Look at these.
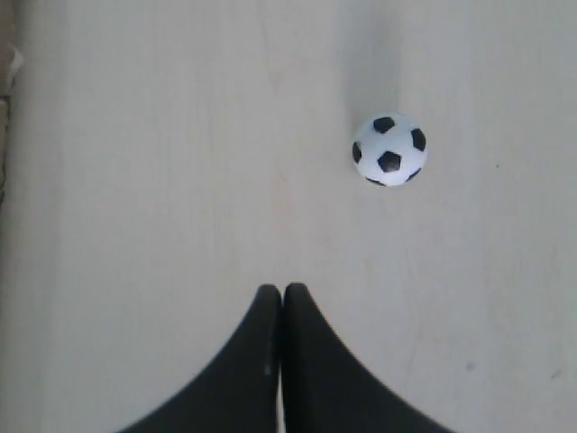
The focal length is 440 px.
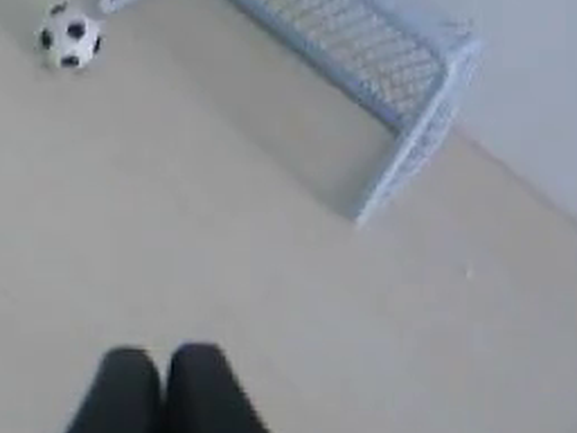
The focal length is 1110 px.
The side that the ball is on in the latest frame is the left.
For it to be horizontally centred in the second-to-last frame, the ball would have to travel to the left.
